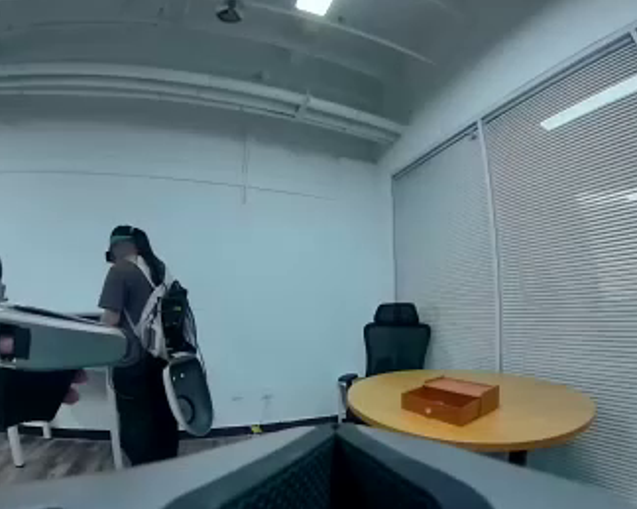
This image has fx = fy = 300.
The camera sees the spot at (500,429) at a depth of 671 mm.
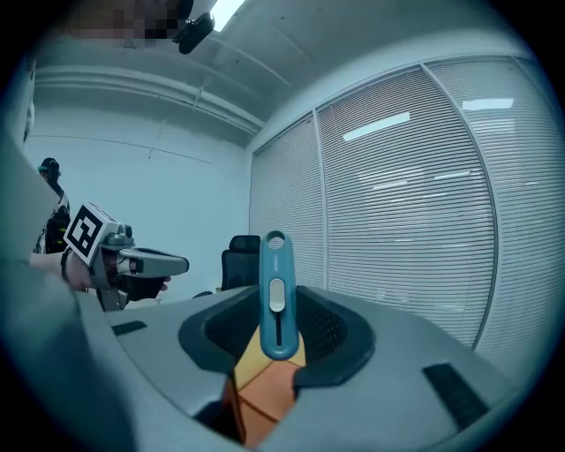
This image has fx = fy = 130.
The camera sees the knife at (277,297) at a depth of 90 mm.
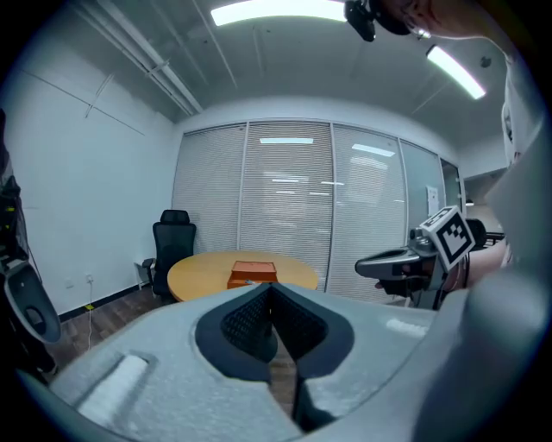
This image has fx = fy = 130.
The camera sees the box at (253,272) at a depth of 677 mm.
